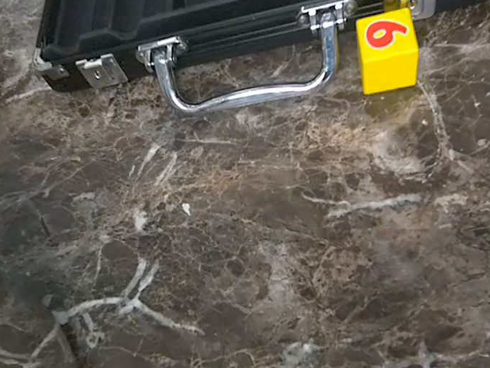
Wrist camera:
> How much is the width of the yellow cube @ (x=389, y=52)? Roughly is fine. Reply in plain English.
Approximately 29 mm.
